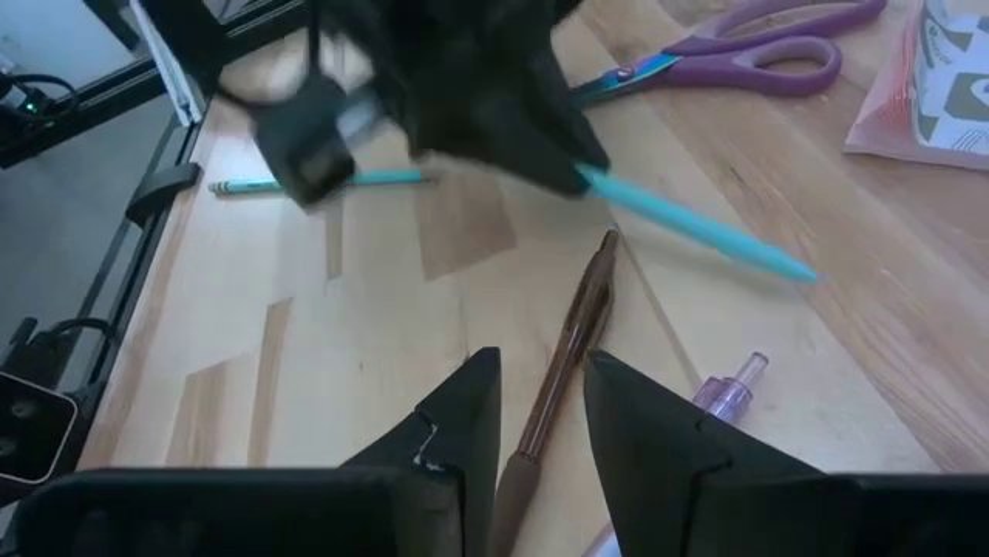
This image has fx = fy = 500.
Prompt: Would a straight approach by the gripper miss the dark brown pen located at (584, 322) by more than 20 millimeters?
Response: Yes

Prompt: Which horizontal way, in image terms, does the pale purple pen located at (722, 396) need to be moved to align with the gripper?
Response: Left

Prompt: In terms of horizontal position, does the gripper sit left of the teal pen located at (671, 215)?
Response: Yes

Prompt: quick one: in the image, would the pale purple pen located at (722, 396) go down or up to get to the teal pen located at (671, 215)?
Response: Up

